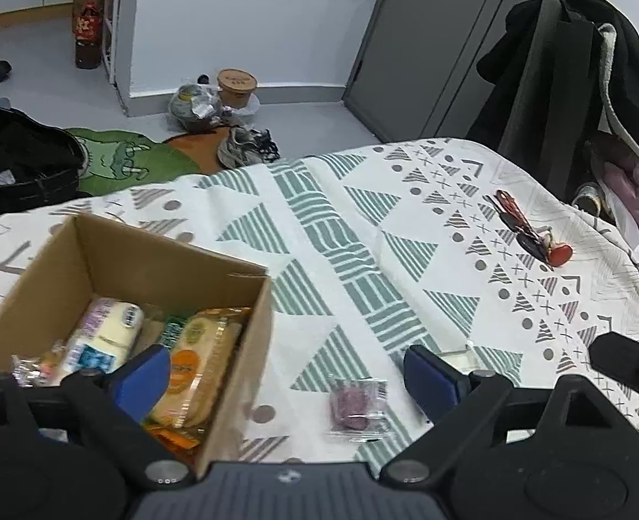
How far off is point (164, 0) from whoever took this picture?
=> 99.4 cm
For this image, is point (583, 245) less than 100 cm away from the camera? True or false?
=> true
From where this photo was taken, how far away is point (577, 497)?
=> 4.8 cm
